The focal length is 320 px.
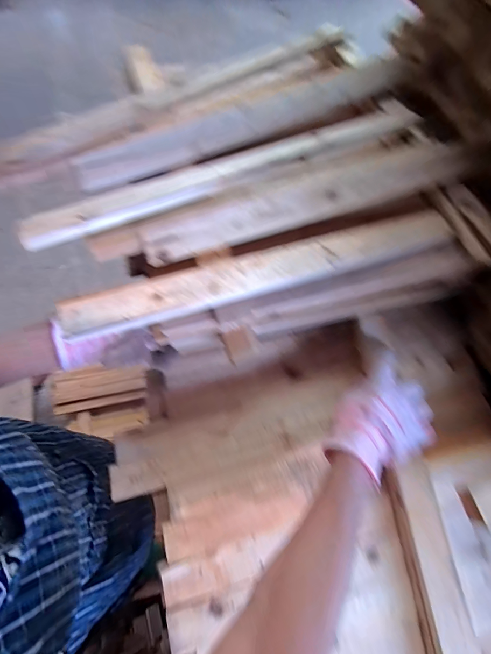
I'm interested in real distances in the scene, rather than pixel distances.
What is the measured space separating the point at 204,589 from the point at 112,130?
1.914 ft

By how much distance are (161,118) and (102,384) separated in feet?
3.528

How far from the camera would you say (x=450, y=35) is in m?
0.479

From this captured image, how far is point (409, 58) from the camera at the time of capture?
0.542 meters

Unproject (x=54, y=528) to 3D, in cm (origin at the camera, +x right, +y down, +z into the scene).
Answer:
(-17.0, 17.9, 28.3)

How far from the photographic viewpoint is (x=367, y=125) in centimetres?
45.5

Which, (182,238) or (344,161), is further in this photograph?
(344,161)

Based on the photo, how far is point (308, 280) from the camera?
389mm

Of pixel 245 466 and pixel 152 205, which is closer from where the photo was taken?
pixel 152 205

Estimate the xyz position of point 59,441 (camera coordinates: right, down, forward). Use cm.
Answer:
(-30.6, 18.8, 52.5)

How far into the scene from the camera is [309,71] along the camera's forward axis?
53.6 centimetres

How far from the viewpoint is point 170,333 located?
390 millimetres

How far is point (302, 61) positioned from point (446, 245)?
382 mm

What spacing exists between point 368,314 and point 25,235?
46.3 cm

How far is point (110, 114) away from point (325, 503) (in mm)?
558

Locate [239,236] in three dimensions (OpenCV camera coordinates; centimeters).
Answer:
(-0.8, -11.0, 38.8)

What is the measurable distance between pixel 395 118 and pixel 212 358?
1.452 feet

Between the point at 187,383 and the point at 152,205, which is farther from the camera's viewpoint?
the point at 187,383

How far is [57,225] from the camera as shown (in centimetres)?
35.9

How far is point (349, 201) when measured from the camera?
1.329ft

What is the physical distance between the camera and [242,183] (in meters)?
0.399
